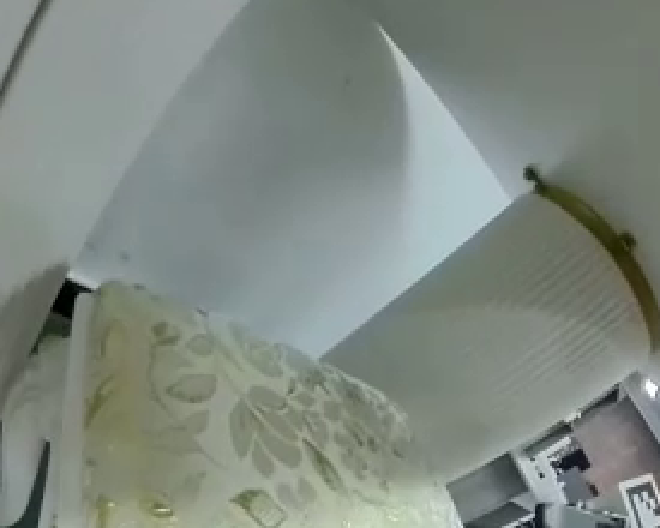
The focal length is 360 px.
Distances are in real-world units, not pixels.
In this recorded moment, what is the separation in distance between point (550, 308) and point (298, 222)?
0.43 metres

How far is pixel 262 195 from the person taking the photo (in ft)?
2.15

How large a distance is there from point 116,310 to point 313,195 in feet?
1.81

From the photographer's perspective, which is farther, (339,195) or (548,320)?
(339,195)

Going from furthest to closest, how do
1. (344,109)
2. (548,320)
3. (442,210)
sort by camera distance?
1. (442,210)
2. (344,109)
3. (548,320)

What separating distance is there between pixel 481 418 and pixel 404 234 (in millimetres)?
395

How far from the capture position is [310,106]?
0.59 meters

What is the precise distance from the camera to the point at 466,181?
29.07 inches

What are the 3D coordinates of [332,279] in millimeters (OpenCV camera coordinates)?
(5, 31, 778)

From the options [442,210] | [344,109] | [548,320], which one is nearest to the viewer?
[548,320]

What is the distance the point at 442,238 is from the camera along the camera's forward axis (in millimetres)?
799

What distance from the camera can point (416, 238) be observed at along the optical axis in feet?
2.58

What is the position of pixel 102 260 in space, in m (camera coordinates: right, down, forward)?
(-0.421, -0.030, 0.612)

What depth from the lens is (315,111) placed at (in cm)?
59.9

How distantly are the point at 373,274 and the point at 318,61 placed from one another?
418 mm

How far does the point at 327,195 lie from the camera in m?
0.69

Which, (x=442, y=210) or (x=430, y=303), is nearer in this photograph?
(x=430, y=303)

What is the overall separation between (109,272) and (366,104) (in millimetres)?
542

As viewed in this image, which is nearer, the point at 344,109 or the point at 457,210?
the point at 344,109

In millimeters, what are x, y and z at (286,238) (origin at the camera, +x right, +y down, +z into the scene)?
(-80, -49, 710)

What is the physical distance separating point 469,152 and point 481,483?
3.330 feet

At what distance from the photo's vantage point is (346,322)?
2.791 feet

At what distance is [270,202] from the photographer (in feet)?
2.18
